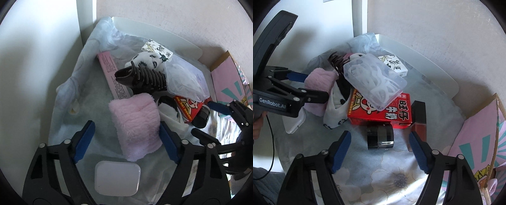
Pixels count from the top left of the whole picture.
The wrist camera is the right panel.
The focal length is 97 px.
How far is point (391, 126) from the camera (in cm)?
12.0
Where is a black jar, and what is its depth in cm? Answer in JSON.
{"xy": [380, 137], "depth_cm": 10.9}
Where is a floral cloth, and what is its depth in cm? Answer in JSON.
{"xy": [395, 178], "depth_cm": 10.7}
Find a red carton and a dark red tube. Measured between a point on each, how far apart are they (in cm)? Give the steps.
Red carton: at (379, 110), depth ≈ 12.1 cm
Dark red tube: at (419, 116), depth ≈ 13.9 cm
Gap across the image ≈ 6.2 cm
Depth gap = 13.9 - 12.1 = 1.8 cm
Distance = sqrt(gap across the image^2 + depth gap^2) = sqrt(6.2^2 + 1.8^2) = 6.5 cm
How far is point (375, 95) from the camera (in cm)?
11.6
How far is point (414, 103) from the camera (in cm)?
15.0
